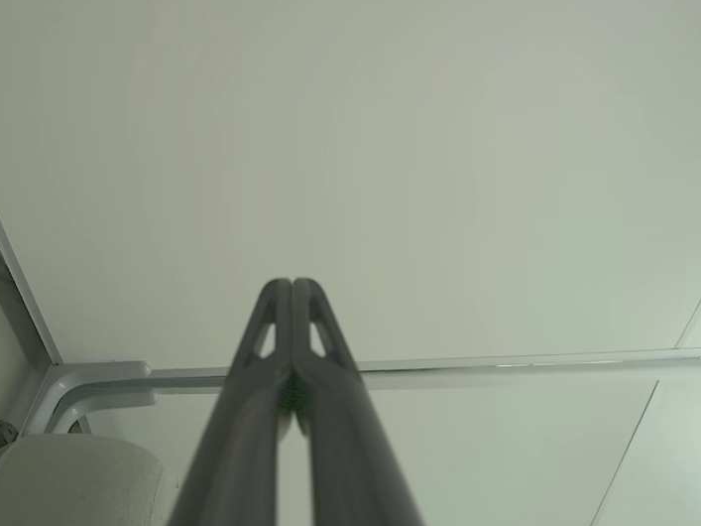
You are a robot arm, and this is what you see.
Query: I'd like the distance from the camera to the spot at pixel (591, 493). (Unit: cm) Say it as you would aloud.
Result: one hundred twenty centimetres
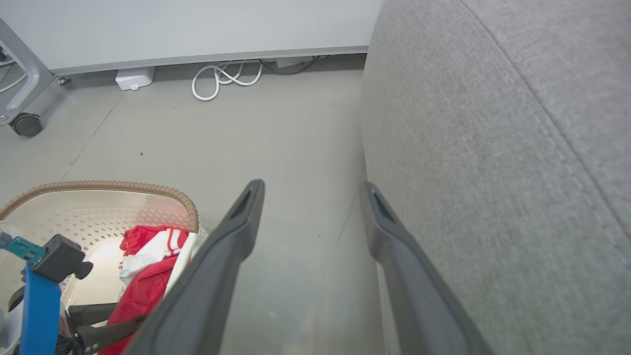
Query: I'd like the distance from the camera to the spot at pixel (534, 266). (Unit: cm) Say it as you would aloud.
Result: nine centimetres
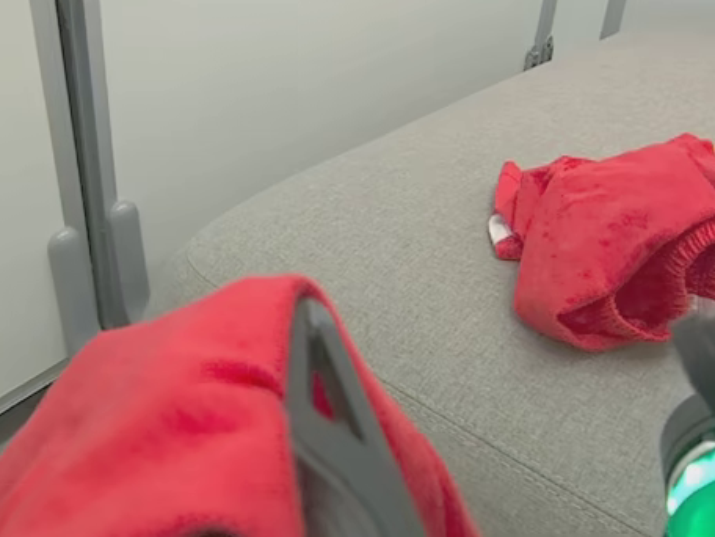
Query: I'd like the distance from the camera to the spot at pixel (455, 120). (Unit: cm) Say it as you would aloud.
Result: seventy-nine centimetres
